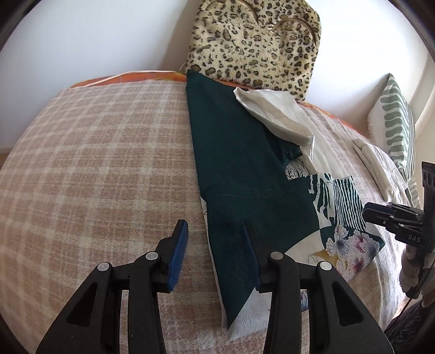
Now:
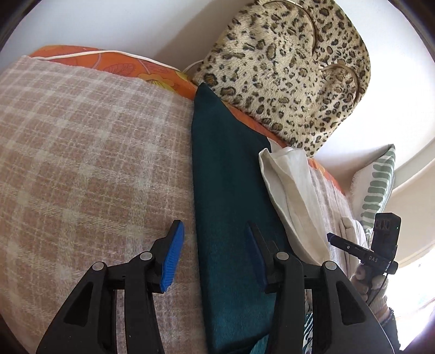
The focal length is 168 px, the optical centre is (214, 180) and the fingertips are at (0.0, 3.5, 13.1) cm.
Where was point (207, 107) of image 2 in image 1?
[192, 80]
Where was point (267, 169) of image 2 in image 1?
[247, 102]
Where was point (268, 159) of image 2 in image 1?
[243, 94]
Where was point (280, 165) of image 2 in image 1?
[256, 96]
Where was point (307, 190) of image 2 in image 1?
[296, 115]
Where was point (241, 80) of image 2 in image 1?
[216, 61]
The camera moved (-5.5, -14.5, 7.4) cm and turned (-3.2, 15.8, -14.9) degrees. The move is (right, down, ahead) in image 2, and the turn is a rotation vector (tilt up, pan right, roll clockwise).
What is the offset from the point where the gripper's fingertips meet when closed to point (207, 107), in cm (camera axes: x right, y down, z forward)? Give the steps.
Same point in image 1: (192, 80)
Lens distortion: too large to triangulate
Depth by eye: about 19.1 cm
Right of the camera: about -0.9 cm
Down from the camera: about -8.9 cm
Offset = (right, down, depth) - fingertips = (-0.9, -8.9, 19.1) - (0.0, 3.5, 13.1) = (-0.9, -12.4, 6.0) cm
Would the fingertips close on that exact spot? no
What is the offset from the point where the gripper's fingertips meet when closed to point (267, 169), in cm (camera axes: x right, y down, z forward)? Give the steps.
Same point in image 1: (247, 102)
Lens distortion: too large to triangulate
Depth by eye: about 20.5 cm
Right of the camera: about 6.7 cm
Down from the camera: about -1.4 cm
Offset = (right, down, depth) - fingertips = (6.7, -1.4, 20.5) - (0.0, 3.5, 13.1) = (6.7, -4.9, 7.4) cm
Would the fingertips close on that exact spot? no
